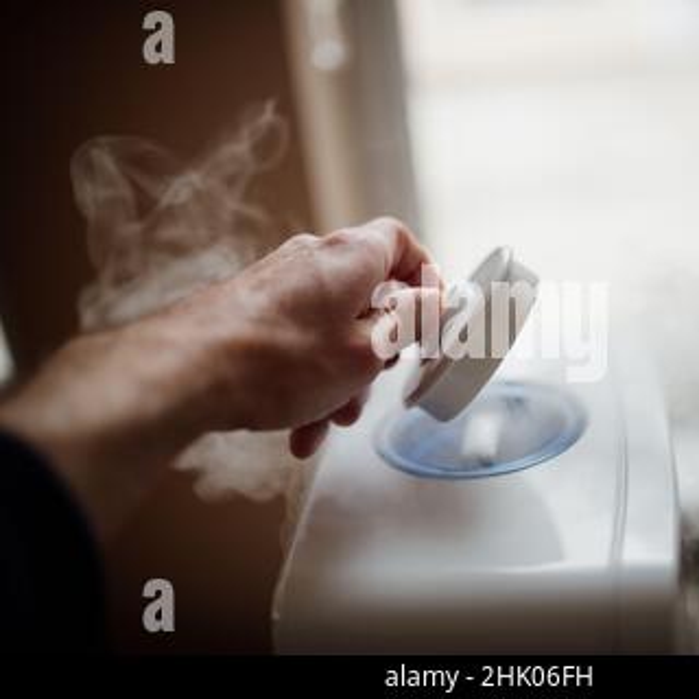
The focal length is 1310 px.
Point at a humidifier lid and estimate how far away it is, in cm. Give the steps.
Location: (472, 335)
Endpoints: (427, 411), (516, 261)
Span in pixels = √((516 − 427)² + (411 − 261)²) = 174 px
Real span ≈ 8.5 cm
Depth = focal length × real span ÷ span in pixels = 1310 × 8.5 ÷ 174 = 64.0 cm
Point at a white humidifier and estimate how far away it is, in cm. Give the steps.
Location: (488, 518)
Endpoints: (287, 562), (671, 475)
Span in pixels = √((671 − 287)² + (562 − 475)²) = 394 px
Real span ≈ 18.1 cm
Depth = focal length × real span ÷ span in pixels = 1310 × 18.1 ÷ 394 = 60.2 cm
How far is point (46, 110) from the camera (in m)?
0.795
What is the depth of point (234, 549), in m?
0.852
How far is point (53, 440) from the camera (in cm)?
53.6
